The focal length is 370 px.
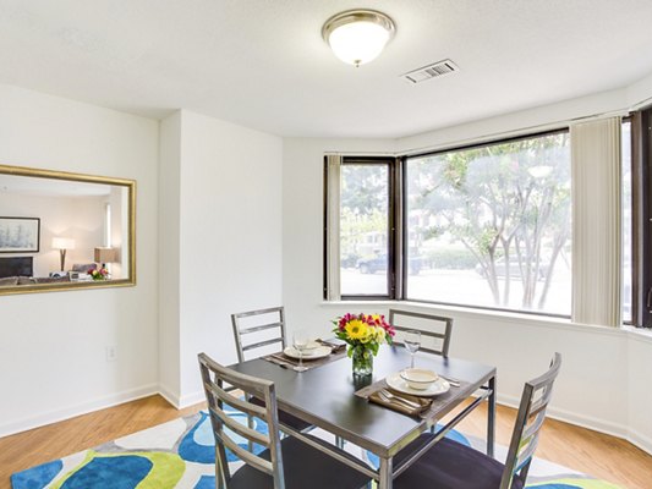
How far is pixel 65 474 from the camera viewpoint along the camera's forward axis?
2090 mm

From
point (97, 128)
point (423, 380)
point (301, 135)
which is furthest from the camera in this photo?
point (301, 135)

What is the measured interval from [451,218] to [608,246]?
127 centimetres

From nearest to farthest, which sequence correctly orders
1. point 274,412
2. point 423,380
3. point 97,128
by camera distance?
point 274,412, point 423,380, point 97,128

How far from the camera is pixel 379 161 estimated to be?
3942mm

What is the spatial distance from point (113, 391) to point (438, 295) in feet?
10.1

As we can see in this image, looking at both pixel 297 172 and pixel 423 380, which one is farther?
pixel 297 172

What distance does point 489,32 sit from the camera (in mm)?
1944

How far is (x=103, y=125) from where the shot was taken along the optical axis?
2974 millimetres

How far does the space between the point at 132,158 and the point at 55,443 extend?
87.1 inches

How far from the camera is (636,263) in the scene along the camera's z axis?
8.69ft

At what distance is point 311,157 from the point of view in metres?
3.84

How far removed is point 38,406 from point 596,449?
392 centimetres

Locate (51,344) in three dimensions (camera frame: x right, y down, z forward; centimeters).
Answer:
(-206, 75, 272)

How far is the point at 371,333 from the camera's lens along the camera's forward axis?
1712 millimetres

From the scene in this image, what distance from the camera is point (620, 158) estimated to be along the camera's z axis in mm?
2659

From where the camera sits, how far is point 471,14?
70.1 inches

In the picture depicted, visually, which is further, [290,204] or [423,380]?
[290,204]

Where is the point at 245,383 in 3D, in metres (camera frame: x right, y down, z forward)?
(-0.27, 0.47, 1.24)

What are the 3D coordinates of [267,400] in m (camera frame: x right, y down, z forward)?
(-0.19, 0.51, 1.19)

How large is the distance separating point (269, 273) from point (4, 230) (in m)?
2.10

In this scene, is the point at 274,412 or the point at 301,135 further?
the point at 301,135

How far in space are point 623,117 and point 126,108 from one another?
378 cm
